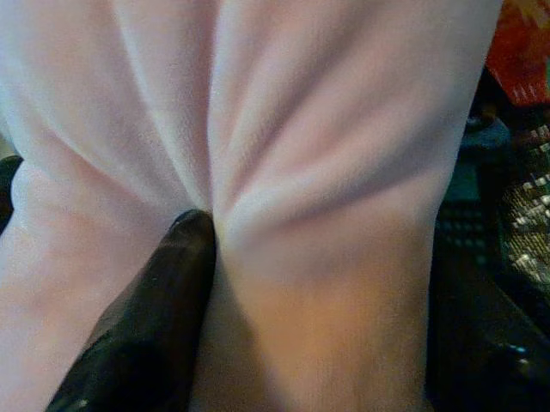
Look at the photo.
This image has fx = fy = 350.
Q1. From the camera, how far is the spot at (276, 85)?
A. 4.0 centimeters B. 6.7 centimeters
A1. B. 6.7 centimeters

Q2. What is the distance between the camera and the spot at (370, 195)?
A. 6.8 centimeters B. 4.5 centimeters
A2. A. 6.8 centimeters

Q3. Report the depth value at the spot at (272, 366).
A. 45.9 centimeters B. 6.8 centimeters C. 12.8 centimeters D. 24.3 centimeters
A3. B. 6.8 centimeters

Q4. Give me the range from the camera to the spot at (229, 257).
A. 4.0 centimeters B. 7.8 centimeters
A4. B. 7.8 centimeters

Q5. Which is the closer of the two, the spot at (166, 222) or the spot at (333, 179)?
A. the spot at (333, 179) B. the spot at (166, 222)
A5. A. the spot at (333, 179)

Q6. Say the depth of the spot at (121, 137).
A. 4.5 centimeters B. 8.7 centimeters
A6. B. 8.7 centimeters

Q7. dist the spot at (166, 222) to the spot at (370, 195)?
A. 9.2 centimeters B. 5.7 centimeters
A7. B. 5.7 centimeters

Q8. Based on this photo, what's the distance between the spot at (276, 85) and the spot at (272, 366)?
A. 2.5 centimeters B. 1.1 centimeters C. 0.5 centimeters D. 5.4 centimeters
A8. D. 5.4 centimeters

